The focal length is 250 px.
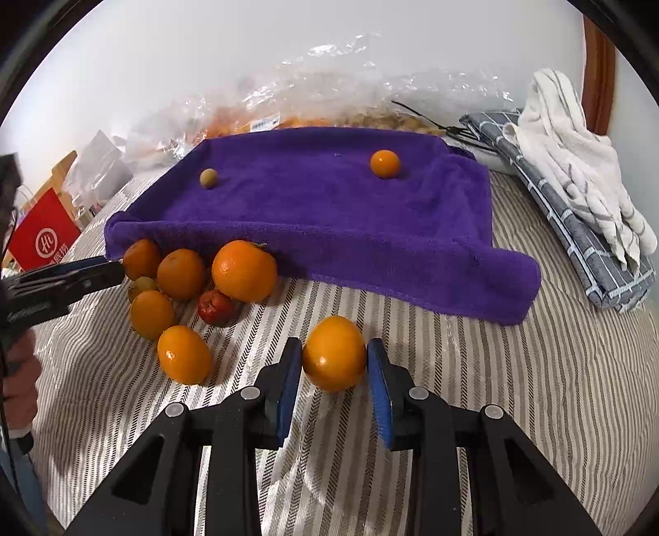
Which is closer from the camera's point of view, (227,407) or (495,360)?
(227,407)

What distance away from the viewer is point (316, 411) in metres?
0.116

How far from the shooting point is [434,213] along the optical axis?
19.2 cm

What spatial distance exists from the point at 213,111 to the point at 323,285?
15.72 inches

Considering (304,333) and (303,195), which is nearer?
(304,333)

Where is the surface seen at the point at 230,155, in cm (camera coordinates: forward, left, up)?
(30.1, 14.4, 17.3)

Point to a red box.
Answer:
(43, 237)

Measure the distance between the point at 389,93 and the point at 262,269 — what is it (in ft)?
1.020

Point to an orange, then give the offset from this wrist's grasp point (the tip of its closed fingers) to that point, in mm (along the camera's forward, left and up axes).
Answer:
(335,353), offset (-21, 1, 4)

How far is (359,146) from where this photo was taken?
0.905ft

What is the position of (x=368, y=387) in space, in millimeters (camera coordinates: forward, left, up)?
(123, -17, -55)

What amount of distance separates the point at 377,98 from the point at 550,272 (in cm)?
31.6

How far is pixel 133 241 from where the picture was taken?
19.0cm

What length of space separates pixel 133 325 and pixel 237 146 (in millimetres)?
276

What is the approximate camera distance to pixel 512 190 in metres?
0.243

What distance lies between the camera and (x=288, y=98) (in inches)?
12.98

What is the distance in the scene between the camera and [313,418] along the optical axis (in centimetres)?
11.4

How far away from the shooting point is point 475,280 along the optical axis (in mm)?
132

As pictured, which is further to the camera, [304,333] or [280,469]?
[304,333]
